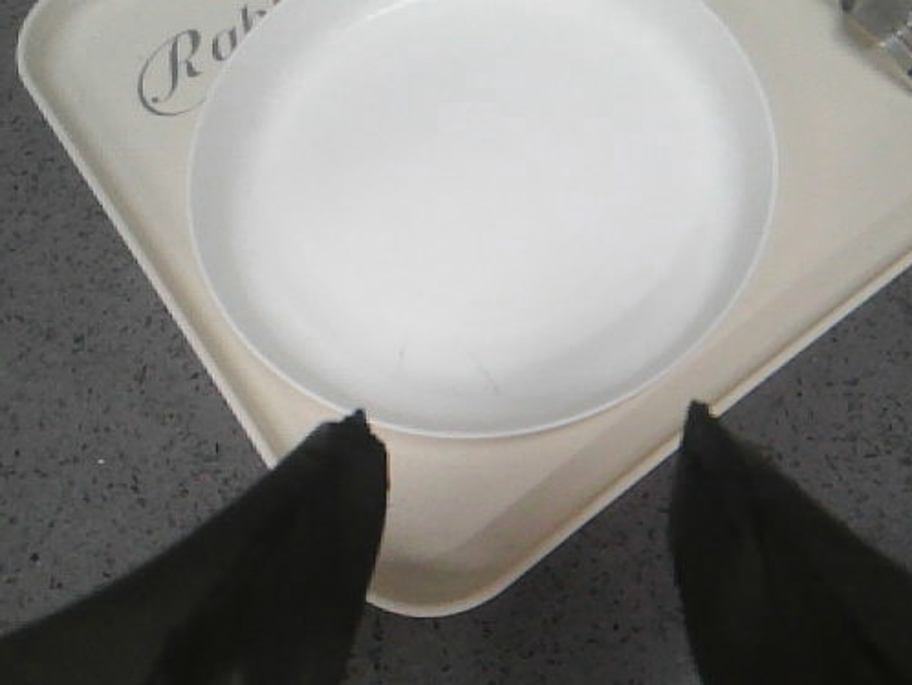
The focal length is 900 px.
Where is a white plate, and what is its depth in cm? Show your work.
Position in the image: (482, 184)
Edges: (191, 181), (773, 181)
Apparent span = 773 − 191 = 582 px
Real span ≈ 18.3 cm
Distance = focal length × real span / apparent span = 900 × 18.3 / 582 = 28.3 cm
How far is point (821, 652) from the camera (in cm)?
7.9
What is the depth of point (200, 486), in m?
0.266
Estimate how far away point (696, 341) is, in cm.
25.6
